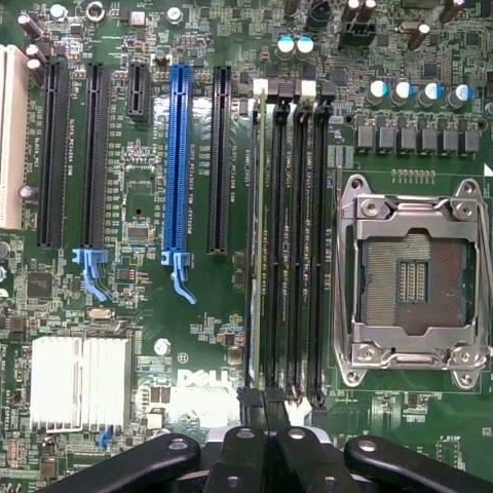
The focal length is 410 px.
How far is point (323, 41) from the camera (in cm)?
20.5
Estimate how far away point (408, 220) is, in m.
0.194
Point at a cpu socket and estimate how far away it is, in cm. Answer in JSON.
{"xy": [414, 280], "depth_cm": 19.8}
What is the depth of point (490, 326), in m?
0.197
